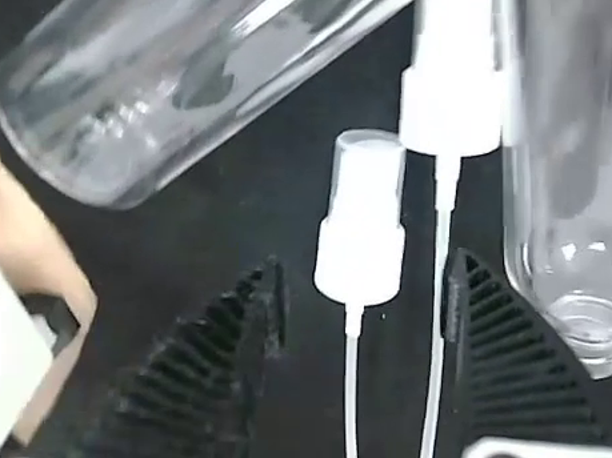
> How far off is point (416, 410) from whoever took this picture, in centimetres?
Point (416, 410) sits about 20.2 cm away.
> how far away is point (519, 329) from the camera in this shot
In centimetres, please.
It's roughly 10.3 cm from the lens.
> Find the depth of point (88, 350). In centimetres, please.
Close to 19.9 cm.
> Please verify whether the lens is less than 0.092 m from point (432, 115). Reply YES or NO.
NO.
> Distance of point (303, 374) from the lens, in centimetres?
Maybe 19.8 cm.
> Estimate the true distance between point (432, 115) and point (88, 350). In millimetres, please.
Estimated: 134 mm.
